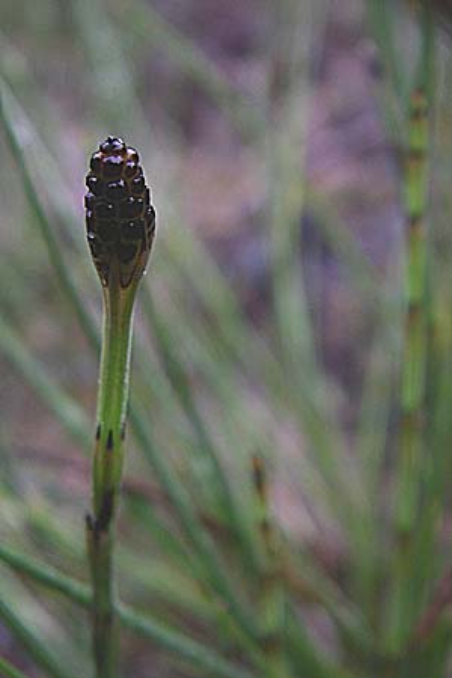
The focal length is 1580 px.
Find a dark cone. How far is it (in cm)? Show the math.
Pixel: (118, 213)
Endpoints: (113, 137), (124, 287)
Apparent size = √((124 − 113)² + (287 − 137)²) = 150 px
Actual size ≈ 1.3 cm
Distance from the camera = focal length × actual size ÷ apparent size = 1580 × 1.3 ÷ 150 = 13.7 cm
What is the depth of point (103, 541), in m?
0.167
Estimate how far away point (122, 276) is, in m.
0.146
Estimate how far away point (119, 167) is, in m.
0.135
